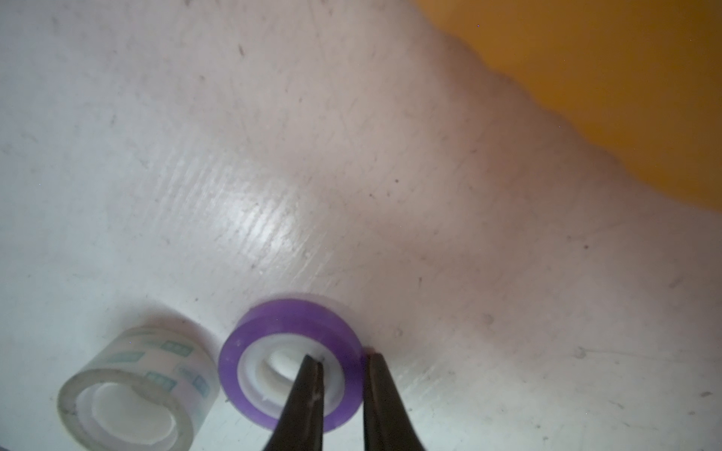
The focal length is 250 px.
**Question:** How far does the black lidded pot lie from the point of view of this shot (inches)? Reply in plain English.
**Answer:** I don't see the black lidded pot anywhere in the frame.

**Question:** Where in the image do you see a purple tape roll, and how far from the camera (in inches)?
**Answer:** (296,318), 3.4 inches

